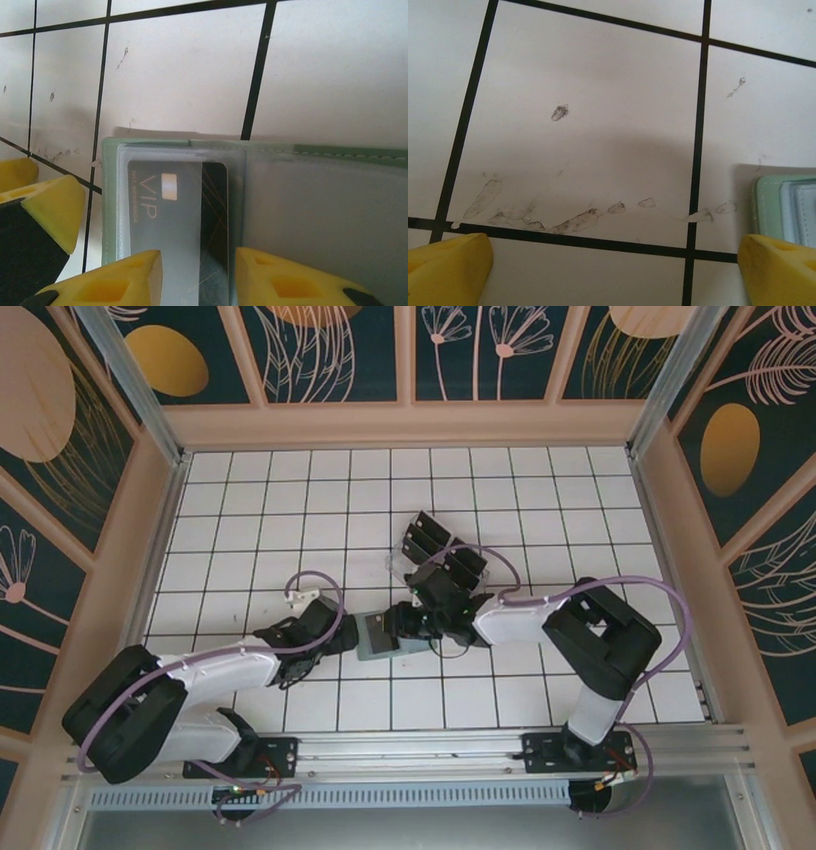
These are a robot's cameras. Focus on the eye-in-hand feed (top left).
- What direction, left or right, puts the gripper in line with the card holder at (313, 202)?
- Right.
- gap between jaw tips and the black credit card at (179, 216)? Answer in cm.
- ~2.6 cm.
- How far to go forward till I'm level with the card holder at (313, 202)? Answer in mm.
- ~5 mm.
